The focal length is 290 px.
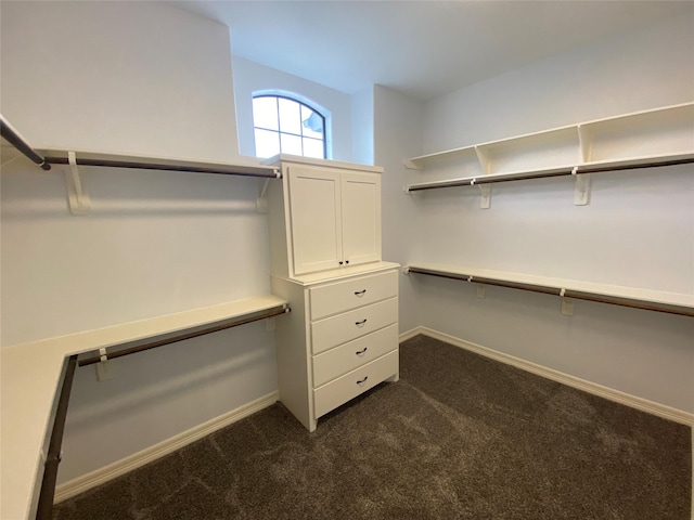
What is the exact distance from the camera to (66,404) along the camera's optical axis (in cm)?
113

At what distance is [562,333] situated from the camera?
239cm

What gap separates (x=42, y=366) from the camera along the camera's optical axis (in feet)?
3.86

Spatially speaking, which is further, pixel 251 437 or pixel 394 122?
pixel 394 122

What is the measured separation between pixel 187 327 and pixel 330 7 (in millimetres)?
1962

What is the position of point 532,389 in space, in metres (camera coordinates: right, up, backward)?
(1.47, -1.02, -2.32)

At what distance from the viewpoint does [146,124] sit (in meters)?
1.65

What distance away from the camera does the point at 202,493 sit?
1.53 meters

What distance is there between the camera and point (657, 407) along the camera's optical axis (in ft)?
6.61

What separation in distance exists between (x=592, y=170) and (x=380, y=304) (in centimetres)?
171

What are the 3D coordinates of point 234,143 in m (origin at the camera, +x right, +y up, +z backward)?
(-0.73, 0.76, -1.92)

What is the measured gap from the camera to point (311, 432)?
6.32ft

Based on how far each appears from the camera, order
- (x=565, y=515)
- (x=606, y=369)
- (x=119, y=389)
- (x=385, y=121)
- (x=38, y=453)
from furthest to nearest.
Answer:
(x=385, y=121) → (x=606, y=369) → (x=119, y=389) → (x=565, y=515) → (x=38, y=453)

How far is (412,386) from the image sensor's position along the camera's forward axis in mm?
2420

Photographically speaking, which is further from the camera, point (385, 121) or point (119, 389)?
point (385, 121)

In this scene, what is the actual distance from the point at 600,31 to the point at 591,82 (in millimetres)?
298

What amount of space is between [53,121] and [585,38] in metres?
3.23

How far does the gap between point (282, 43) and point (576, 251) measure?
2.63 m

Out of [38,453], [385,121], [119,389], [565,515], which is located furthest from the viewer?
[385,121]

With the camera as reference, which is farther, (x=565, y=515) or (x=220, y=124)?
(x=220, y=124)

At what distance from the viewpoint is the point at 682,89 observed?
1.81 m

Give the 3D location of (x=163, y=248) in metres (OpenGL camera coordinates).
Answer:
(-1.07, 0.07, -1.71)

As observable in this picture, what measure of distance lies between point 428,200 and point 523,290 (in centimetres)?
127
